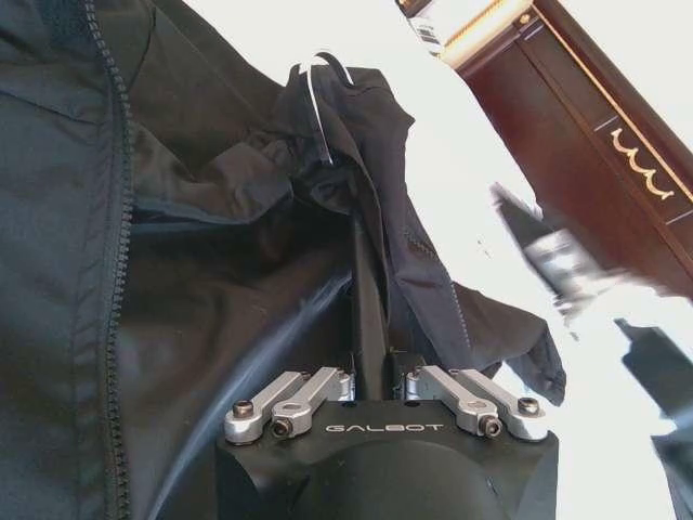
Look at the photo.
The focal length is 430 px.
Input: Find the distance between the surface at [73, 426] and the camera.
Output: Around 15.5 cm.
Input: Let me know the depth of the surface at [12, 122].
Output: 17.2 cm or so.
Input: How far off is the surface at [663, 111] from whoever took this picture?
Output: I'd say 169.0 cm.
Input: What depth would a depth sensor at the camera report for the surface at [68, 343]?
Output: The depth is 16.5 cm.
Input: Tell me if the surface at [14, 417] is nearer to the camera than 23 cm.
Output: yep
Input: Along the viewing direction, how far away is the surface at [665, 202]?
Output: I'd say 159.2 cm.
Input: How far apart, point to point, are the surface at [665, 202] and the surface at [663, 111]?
Output: About 39.6 cm apart.
